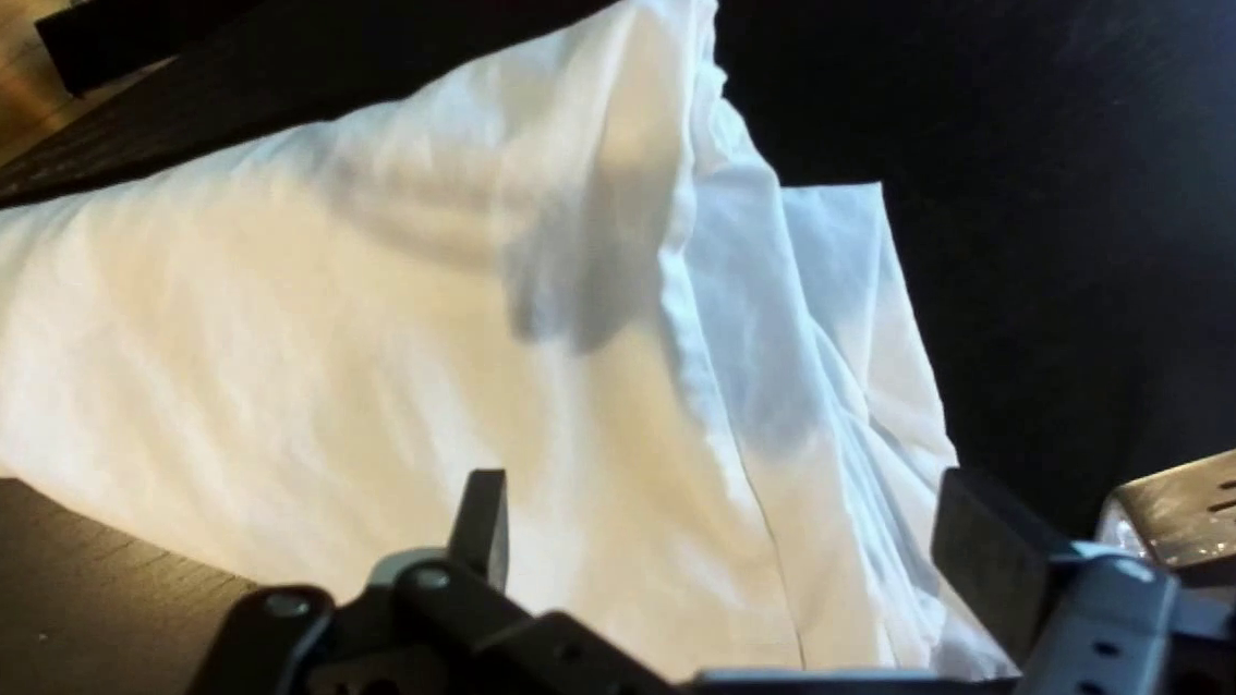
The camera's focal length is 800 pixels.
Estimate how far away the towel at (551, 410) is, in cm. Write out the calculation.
Physical span ≈ 28.3 cm
Endpoints: (123, 531), (911, 310)
Span in the image = sqrt((911 - 123)^2 + (531 - 310)^2) = 818 px
Distance = focal length * physical span / span in the image = 800 * 28.3 / 818 = 27.7 cm
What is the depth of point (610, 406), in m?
0.278
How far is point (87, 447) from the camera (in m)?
0.242
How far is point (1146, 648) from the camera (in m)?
0.091
